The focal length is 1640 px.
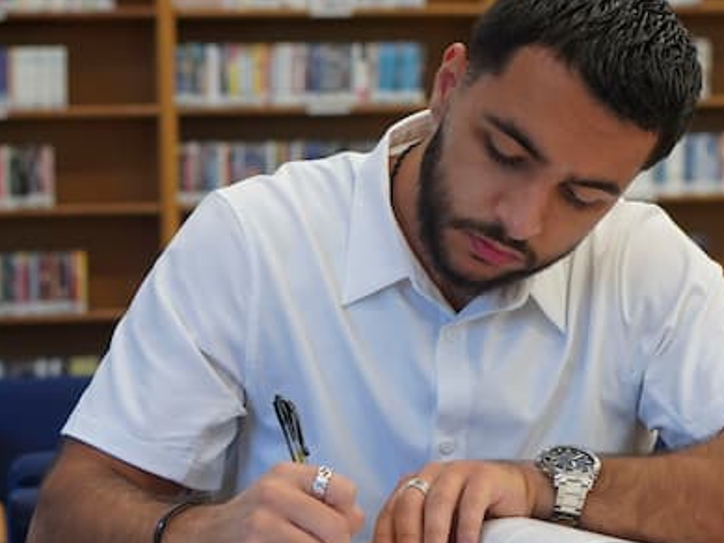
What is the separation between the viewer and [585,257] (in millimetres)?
1819

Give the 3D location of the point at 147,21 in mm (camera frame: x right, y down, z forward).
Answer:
(-788, -921, 6043)

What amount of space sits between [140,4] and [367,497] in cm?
460

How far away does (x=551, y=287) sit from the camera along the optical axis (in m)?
1.78

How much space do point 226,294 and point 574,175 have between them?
386 millimetres

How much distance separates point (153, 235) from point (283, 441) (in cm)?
436

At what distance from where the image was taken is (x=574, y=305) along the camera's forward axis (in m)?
1.79

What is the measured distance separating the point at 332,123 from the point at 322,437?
14.8ft

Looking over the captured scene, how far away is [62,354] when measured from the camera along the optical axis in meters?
6.03

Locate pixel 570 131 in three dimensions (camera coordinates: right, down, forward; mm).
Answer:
(197, -132, 1565)

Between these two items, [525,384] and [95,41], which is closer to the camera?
[525,384]

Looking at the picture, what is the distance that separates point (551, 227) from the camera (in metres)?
1.62

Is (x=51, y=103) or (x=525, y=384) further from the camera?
(x=51, y=103)

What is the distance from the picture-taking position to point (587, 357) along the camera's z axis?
5.86 ft

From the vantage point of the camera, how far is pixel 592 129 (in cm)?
157

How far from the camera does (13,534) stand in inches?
86.2

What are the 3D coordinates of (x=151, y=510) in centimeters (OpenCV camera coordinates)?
(-18, 21, 142)

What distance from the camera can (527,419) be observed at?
1.75 m

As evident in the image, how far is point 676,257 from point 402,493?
605 millimetres

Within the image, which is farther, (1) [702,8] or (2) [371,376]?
(1) [702,8]

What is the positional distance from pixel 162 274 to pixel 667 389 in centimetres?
56
